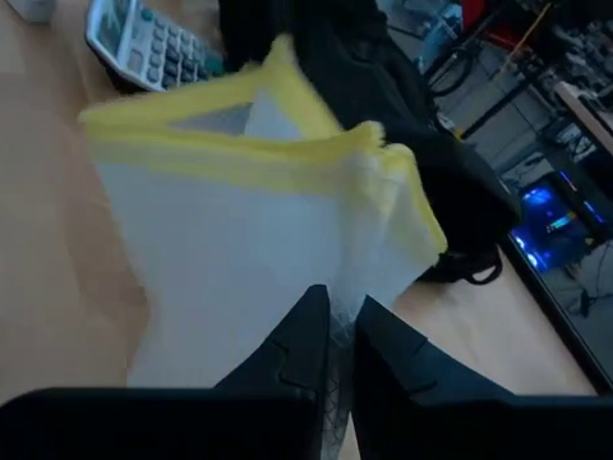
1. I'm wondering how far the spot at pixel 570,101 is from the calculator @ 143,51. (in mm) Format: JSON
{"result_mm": 2294}
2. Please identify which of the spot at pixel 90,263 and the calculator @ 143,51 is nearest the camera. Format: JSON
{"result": "spot at pixel 90,263"}
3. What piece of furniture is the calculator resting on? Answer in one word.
table
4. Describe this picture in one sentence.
A dark gripper holds a whitish, see-through mesh-like item with yellow edging above a wooden table, with a calculator and a black bag behind it and a cluttered room in the background.
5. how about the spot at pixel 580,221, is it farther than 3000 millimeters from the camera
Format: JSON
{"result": false}
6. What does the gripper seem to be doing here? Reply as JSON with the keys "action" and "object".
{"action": "gripping", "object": "white mesh-like piece with yellow edging"}
